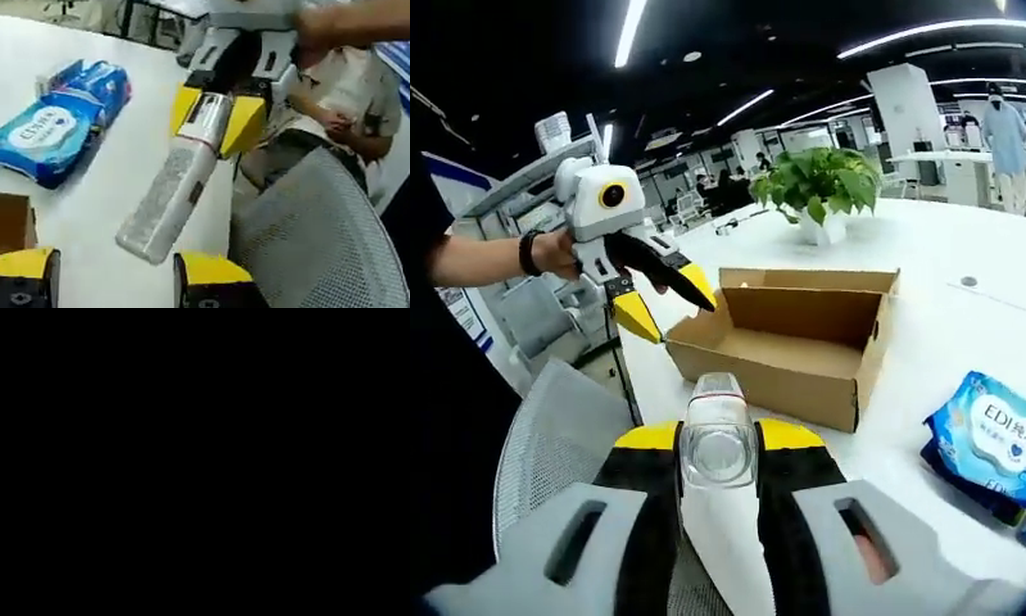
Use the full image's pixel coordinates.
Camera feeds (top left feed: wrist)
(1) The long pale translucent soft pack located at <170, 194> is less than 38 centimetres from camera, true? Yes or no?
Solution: yes
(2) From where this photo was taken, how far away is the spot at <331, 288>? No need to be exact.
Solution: around 26 centimetres
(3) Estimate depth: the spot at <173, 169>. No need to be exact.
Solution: around 19 centimetres
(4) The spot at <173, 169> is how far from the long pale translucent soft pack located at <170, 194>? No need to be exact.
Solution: around 2 centimetres
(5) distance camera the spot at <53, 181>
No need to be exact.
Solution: around 34 centimetres
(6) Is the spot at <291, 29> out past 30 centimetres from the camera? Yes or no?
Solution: no
